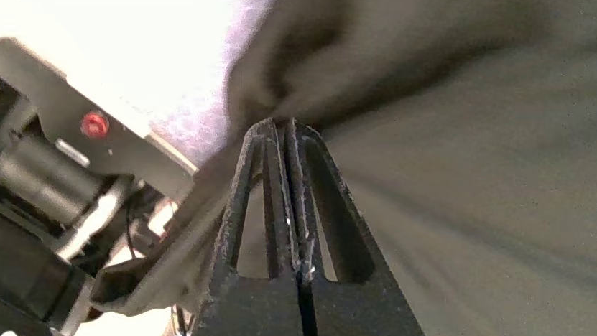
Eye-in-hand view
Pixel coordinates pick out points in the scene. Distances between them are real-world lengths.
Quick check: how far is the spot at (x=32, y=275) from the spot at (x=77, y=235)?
0.269 m
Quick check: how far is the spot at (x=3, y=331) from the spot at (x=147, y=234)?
0.398 m
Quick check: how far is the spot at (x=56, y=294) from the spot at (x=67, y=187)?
0.249 m
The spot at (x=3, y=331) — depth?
0.290 m
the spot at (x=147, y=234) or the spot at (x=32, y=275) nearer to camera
the spot at (x=32, y=275)
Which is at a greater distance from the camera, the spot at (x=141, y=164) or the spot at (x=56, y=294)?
the spot at (x=141, y=164)
